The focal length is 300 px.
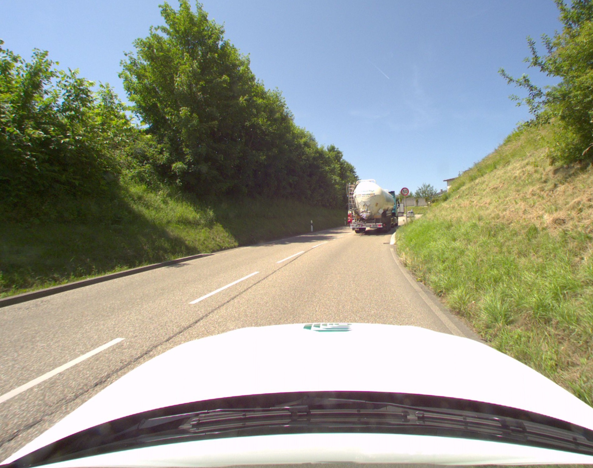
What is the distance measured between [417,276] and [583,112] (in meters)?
4.56

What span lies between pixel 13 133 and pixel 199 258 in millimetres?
6571

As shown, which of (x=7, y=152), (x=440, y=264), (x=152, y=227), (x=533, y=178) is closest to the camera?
(x=440, y=264)

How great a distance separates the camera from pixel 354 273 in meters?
7.63

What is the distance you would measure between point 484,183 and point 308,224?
18995 mm

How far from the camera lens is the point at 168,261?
10227 millimetres

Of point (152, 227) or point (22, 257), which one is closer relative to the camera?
point (22, 257)

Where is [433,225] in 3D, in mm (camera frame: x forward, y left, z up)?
(10313, -4970, 311)

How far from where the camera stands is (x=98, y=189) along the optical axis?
12711 millimetres

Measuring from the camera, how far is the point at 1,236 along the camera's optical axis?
26.0ft

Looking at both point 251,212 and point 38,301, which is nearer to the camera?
point 38,301

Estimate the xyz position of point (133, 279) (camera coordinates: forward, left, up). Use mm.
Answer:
(7906, 3993, -1080)

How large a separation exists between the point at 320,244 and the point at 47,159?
10.7 meters

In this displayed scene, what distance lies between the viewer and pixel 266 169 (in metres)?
26.9

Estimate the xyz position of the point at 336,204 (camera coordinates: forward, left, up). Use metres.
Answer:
(48.54, -6.76, 4.86)

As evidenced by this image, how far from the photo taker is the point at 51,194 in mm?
10118

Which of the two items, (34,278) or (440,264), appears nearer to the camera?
(440,264)

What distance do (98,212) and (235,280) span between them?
685cm

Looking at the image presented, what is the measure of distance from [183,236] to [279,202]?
17.1 metres

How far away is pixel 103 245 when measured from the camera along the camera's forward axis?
9.95m

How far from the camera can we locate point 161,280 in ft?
25.3

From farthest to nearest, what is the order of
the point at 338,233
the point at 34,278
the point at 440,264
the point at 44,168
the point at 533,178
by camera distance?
the point at 338,233
the point at 44,168
the point at 34,278
the point at 533,178
the point at 440,264

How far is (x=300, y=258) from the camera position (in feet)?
34.3
